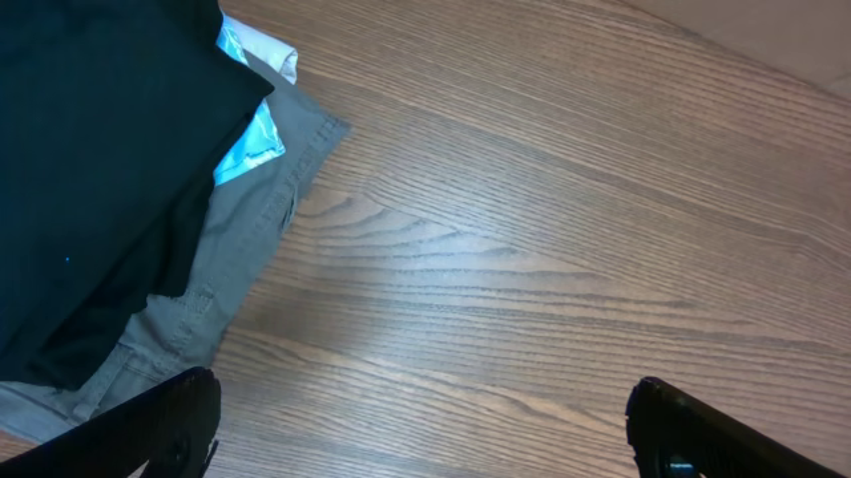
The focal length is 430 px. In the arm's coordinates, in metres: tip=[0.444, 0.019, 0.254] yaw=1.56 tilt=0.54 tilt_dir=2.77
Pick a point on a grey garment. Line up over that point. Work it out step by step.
Grey garment: at (169, 340)
Going straight down, the gripper lands at: (358, 296)
Error right in the picture ≈ -0.119 m
Error up in the picture ≈ -0.022 m
Picture right, in the arm's axes = (cos(yaw), sin(yaw)) = (cos(1.56), sin(1.56)) = (0.011, 1.000)
Picture up, in the arm's axes = (-sin(yaw), cos(yaw)) = (-1.000, 0.011)
Move = error right × picture right + error up × picture up = -0.119 × (0.011, 1.000) + (-0.022) × (-1.000, 0.011) = (0.021, -0.119) m
Target = tip + move = (0.444, 0.019) + (0.021, -0.119) = (0.465, -0.100) m
Length of the move = √(0.021² + (-0.119)²) = 0.121 m
Lined up already (within 0.02 m)? 0.121 ≥ 0.02, so no
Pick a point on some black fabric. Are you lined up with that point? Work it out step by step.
Black fabric: at (130, 100)
Going straight down, the gripper lands at: (358, 296)
Error right in the picture ≈ -0.120 m
Error up in the picture ≈ 0.107 m
Picture right, in the arm's axes = (cos(yaw), sin(yaw)) = (cos(1.56), sin(1.56)) = (0.011, 1.000)
Picture up, in the arm's axes = (-sin(yaw), cos(yaw)) = (-1.000, 0.011)
Move = error right × picture right + error up × picture up = -0.120 × (0.011, 1.000) + 0.107 × (-1.000, 0.011) = (-0.108, -0.119) m
Target = tip + move = (0.444, 0.019) + (-0.108, -0.119) = (0.336, -0.100) m
Length of the move = √((-0.108)² + (-0.119)²) = 0.161 m
Lined up (within 0.02 m)? 0.161 ≥ 0.02, so no
